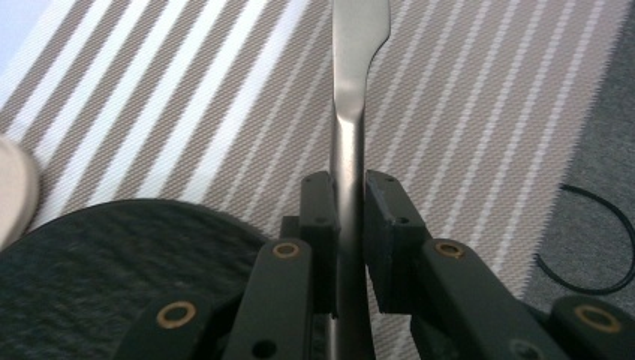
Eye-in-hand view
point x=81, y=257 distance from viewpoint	14.6 centimeters
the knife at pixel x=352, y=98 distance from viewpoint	10.1 centimeters
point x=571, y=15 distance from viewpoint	16.8 centimeters
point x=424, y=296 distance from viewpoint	7.0 centimeters
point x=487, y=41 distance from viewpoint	16.9 centimeters
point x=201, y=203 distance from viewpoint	16.5 centimeters
